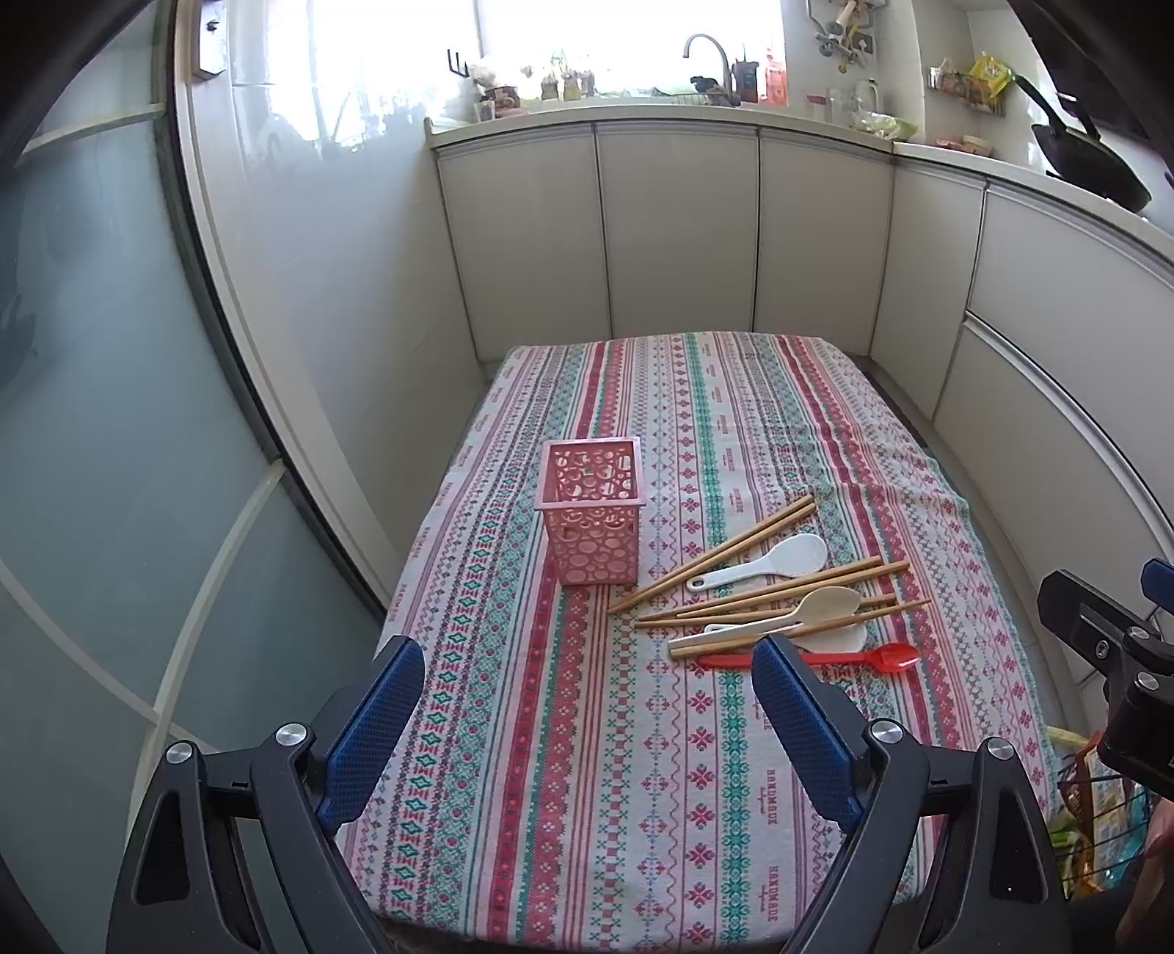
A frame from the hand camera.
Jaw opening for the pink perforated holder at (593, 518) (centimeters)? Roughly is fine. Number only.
7
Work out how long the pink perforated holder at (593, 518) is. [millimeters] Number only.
122
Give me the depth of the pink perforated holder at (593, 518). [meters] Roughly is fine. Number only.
0.33
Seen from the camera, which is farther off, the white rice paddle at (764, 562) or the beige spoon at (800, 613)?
white rice paddle
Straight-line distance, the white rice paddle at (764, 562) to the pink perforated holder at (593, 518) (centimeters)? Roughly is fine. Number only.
17
